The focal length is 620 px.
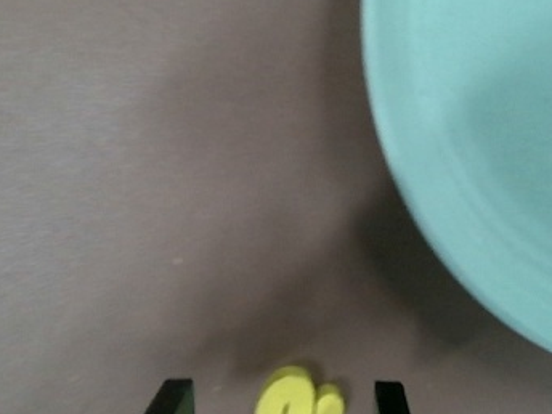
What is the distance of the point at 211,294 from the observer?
0.604 ft

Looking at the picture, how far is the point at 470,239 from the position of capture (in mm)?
166

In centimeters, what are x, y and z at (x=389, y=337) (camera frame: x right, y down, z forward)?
(3.5, 4.0, 18.8)

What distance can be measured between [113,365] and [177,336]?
0.021 m

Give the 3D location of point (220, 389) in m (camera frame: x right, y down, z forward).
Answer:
(-0.016, 0.055, 0.189)

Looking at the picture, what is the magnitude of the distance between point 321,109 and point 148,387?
9.6cm

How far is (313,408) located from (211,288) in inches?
1.85

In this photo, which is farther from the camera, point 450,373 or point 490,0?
point 450,373

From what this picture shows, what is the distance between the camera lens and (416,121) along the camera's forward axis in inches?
6.39

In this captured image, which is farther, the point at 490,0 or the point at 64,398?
the point at 64,398

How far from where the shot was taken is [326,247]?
18.2 cm

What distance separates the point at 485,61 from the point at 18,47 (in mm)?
128

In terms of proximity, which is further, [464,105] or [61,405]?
[61,405]

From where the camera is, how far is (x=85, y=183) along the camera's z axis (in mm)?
178

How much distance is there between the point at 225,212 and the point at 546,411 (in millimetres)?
120

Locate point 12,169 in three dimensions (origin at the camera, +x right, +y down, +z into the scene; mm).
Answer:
(-72, -11, 177)

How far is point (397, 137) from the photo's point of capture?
0.500ft

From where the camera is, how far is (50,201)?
0.586 ft

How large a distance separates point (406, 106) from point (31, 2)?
0.104m

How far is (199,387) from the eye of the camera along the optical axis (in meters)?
0.189

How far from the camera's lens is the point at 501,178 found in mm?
173
